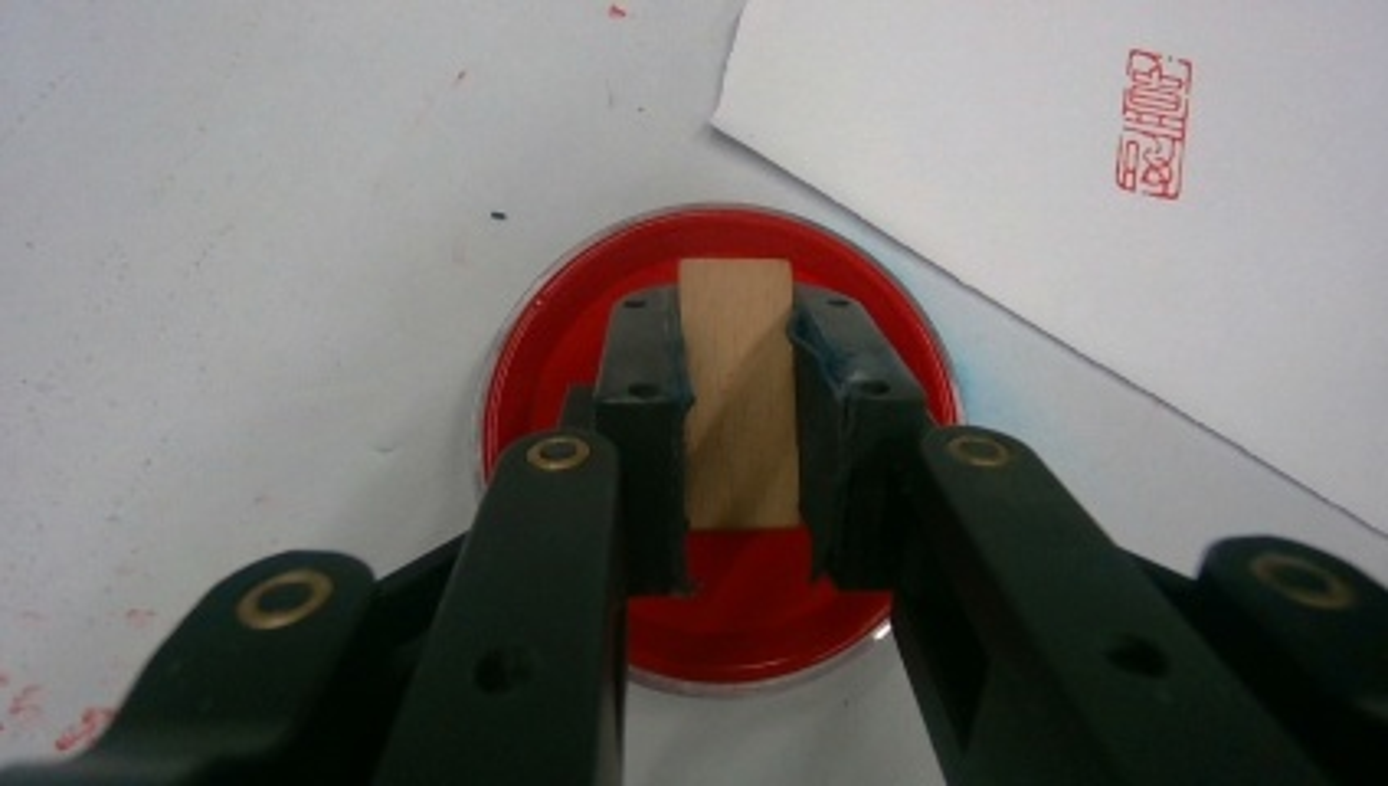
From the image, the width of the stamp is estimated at 0.5 inches.
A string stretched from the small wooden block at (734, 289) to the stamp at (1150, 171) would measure 4.0 inches.
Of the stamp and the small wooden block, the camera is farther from the stamp.
